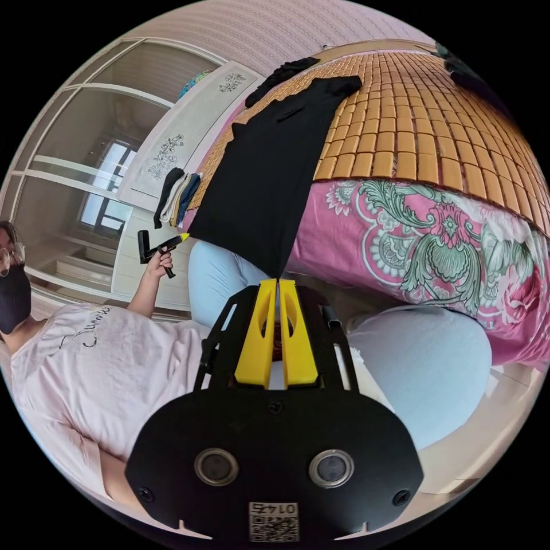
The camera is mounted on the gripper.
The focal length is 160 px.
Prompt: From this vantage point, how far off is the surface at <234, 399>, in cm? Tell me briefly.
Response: Relative to the camera, the surface at <234, 399> sits at a depth of 5 centimeters.

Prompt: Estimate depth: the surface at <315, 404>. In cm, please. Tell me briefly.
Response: The surface at <315, 404> is at a depth of 4 centimeters.

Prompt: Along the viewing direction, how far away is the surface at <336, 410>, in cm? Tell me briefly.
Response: From the viewpoint of this photo, the surface at <336, 410> is 4 centimeters away.

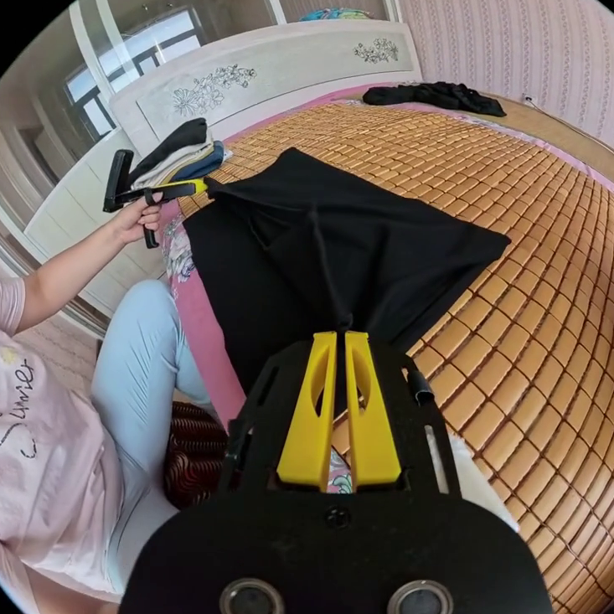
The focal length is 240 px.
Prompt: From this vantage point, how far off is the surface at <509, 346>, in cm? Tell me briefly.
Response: Relative to the camera, the surface at <509, 346> sits at a depth of 20 centimeters.

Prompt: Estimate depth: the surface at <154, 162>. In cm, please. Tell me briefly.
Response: The surface at <154, 162> is at a depth of 75 centimeters.

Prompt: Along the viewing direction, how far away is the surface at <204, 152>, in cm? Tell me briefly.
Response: From the viewpoint of this photo, the surface at <204, 152> is 79 centimeters away.

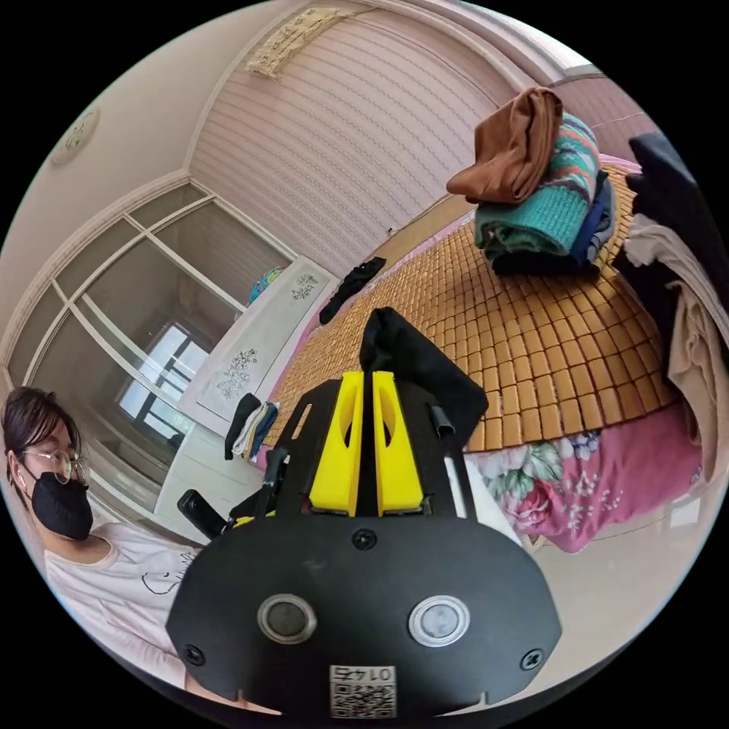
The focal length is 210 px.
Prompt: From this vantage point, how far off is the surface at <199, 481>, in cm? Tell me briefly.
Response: Relative to the camera, the surface at <199, 481> sits at a depth of 128 centimeters.

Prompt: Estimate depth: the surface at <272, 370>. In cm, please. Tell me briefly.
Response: The surface at <272, 370> is at a depth of 175 centimeters.

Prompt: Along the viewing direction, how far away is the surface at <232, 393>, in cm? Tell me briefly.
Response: From the viewpoint of this photo, the surface at <232, 393> is 150 centimeters away.

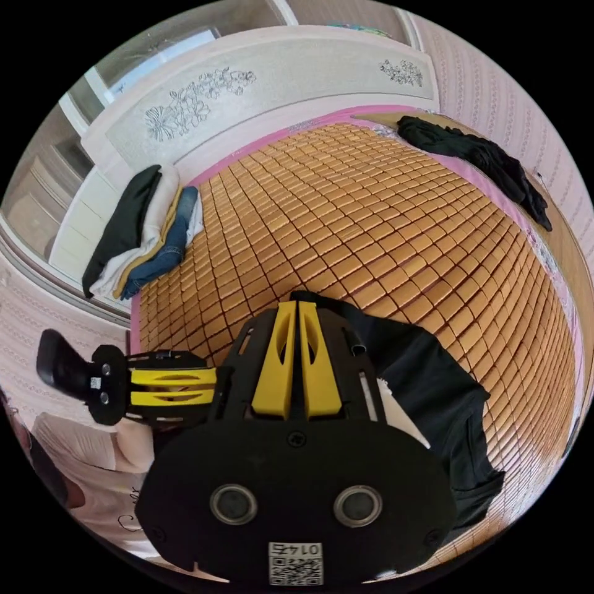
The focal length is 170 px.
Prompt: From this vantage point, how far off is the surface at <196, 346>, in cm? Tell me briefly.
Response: Relative to the camera, the surface at <196, 346> sits at a depth of 27 centimeters.

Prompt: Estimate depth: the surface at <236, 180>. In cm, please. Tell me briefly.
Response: The surface at <236, 180> is at a depth of 45 centimeters.

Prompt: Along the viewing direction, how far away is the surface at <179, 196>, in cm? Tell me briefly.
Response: From the viewpoint of this photo, the surface at <179, 196> is 39 centimeters away.

